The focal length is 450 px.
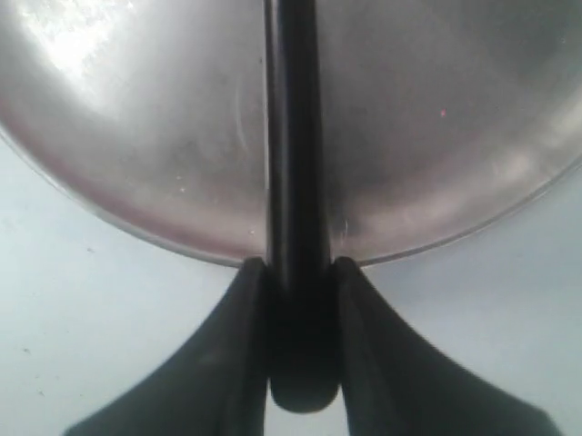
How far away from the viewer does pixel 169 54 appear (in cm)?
15.5

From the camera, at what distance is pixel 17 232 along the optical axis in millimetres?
179

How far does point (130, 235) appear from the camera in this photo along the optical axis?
0.576 ft

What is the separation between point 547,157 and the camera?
0.485 feet

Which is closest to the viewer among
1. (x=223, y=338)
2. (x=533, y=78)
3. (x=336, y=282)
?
(x=223, y=338)

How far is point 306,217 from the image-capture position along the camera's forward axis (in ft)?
0.37

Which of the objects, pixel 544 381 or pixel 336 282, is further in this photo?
pixel 544 381

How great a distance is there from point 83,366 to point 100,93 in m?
0.11

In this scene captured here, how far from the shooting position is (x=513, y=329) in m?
0.16

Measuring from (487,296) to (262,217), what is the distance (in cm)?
8.6

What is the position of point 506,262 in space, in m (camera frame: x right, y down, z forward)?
(0.077, 0.023, 0.160)

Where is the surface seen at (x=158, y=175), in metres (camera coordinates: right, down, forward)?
(-0.047, -0.008, 0.160)

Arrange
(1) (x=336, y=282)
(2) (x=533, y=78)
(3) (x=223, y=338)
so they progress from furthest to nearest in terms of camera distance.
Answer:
(2) (x=533, y=78), (1) (x=336, y=282), (3) (x=223, y=338)

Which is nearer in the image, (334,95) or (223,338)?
(223,338)

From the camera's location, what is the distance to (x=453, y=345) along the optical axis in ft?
0.54

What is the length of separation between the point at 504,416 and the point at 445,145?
10.6 cm

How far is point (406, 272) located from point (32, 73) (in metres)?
0.15

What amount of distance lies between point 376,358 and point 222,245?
9.4 cm

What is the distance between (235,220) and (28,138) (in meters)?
0.08

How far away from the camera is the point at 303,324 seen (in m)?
0.11

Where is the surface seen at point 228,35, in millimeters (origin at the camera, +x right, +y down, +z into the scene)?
(-21, -55, 153)

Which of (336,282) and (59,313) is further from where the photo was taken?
(59,313)

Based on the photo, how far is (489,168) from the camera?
0.15 metres
